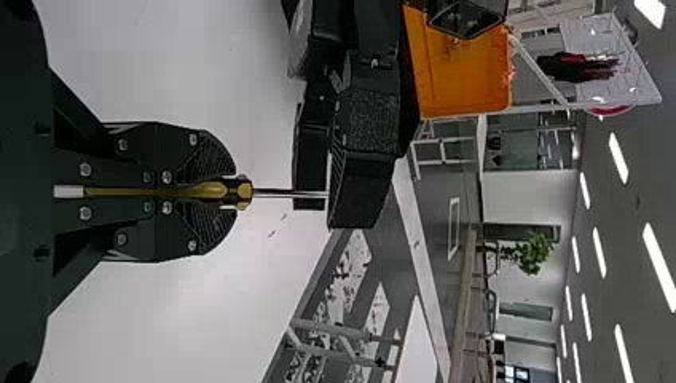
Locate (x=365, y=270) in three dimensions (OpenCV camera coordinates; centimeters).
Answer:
(18.1, 64.7, 278.5)

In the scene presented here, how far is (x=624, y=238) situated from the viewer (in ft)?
18.403

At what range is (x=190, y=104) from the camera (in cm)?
40.2

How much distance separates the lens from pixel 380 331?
9.961 ft

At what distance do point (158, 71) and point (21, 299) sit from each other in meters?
0.312

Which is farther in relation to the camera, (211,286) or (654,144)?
(654,144)

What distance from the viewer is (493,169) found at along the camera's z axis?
26.718 feet

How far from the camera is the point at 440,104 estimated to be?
2.469 ft

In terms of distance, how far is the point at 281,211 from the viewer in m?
0.550

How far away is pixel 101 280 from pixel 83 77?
18.1 cm

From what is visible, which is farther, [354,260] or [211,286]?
[354,260]

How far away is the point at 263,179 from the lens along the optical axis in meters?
0.515

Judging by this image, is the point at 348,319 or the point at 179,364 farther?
the point at 348,319

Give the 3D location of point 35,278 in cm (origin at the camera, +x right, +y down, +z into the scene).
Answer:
(-10.3, 3.0, 11.5)

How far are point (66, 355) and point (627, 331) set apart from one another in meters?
7.288

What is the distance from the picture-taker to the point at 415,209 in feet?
13.687

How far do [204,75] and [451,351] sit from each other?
22.789 feet
